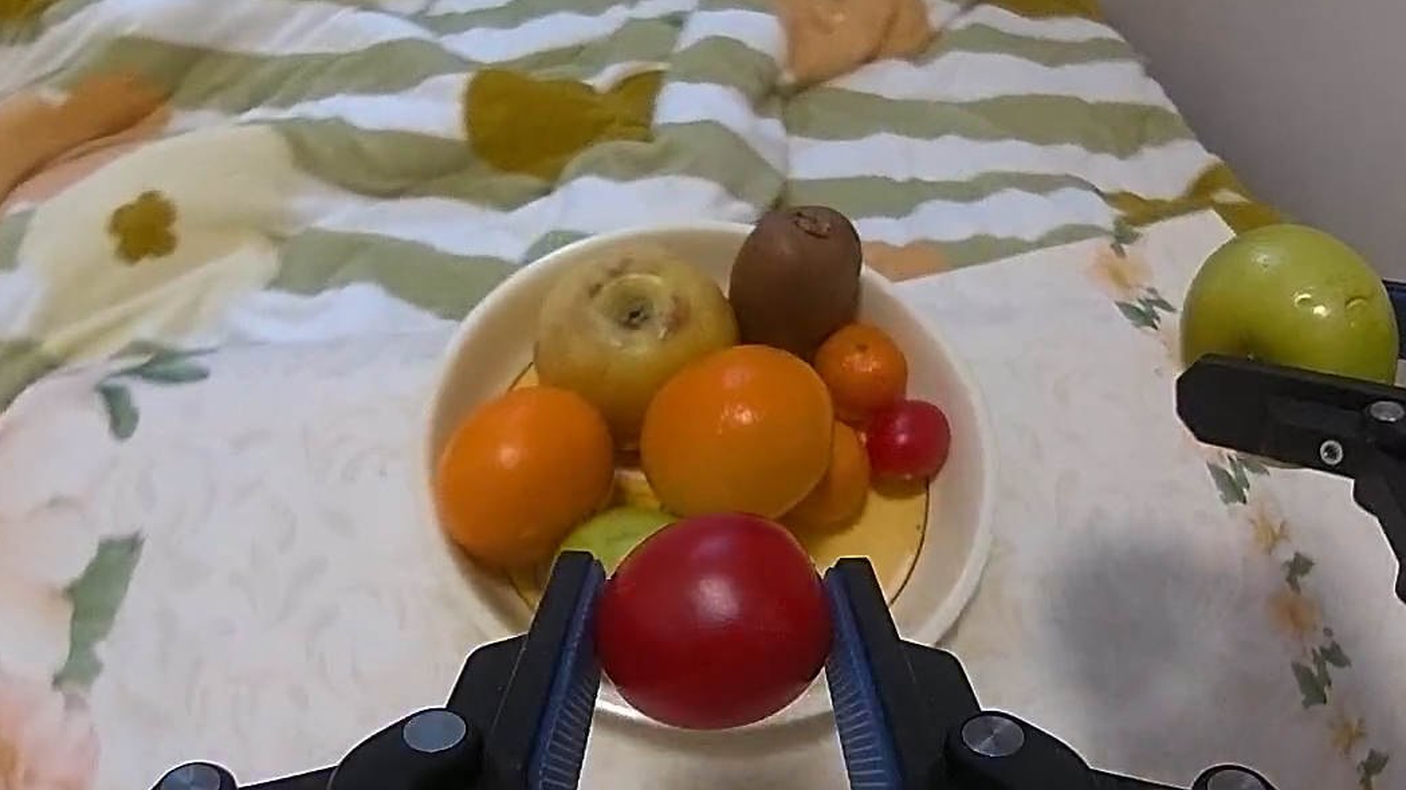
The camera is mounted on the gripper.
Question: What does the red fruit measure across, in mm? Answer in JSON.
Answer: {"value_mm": 31}

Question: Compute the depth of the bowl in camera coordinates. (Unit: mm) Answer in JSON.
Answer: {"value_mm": 297}

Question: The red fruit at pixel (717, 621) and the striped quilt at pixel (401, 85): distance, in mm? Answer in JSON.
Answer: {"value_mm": 713}

